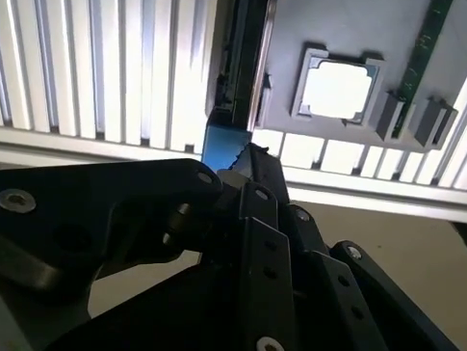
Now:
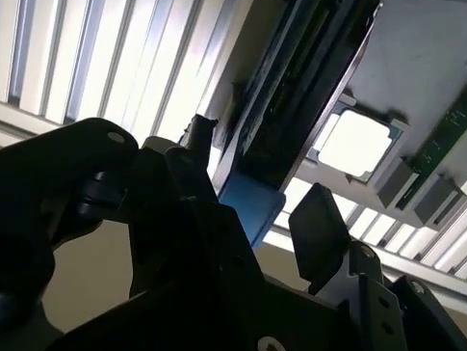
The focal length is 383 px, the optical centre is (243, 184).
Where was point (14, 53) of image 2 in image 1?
[45, 90]
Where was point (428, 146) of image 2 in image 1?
[407, 74]
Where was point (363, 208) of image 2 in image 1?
[368, 147]
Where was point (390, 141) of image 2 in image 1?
[370, 79]
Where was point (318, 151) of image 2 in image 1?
[308, 105]
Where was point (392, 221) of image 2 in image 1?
[400, 153]
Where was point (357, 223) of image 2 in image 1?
[367, 162]
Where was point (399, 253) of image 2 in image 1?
[414, 181]
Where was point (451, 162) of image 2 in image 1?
[436, 84]
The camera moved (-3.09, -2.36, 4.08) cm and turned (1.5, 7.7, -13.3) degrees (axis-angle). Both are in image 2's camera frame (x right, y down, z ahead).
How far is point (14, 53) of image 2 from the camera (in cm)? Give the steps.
In image 1: (45, 90)
Lens distortion: small
Without the rotation = (45, 90) rotated by (-1.5, -7.7, 13.3) degrees = (6, 41)
Disparity in y = 41 − 53 = -12 px
Pixels from centre = 41 − 184 = -143 px
Depth = (focal length × move down − pixels from centre × move ahead) ÷ disparity = (383 × (-2.36) − (-143) × 4.08) ÷ (-12) = (-903.88 − (-583.44)) ÷ (-12) = -320.44 ÷ (-12) = 26.7 cm
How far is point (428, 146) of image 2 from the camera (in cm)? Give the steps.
In image 1: (407, 74)
Lens distortion: small
Without the rotation = (407, 74) rotated by (-1.5, -7.7, 13.3) degrees = (367, 122)
Disparity in x = 367 − 428 = -61 px
Pixels from centre = 367 − 243 = 124 px
Depth = (focal length × move right − pixels from centre × move ahead) ÷ disparity = (383 × (-3.09) − 124 × 4.08) ÷ (-61) = (-1183.47 − 505.92) ÷ (-61) = -1689.39 ÷ (-61) = 27.7 cm
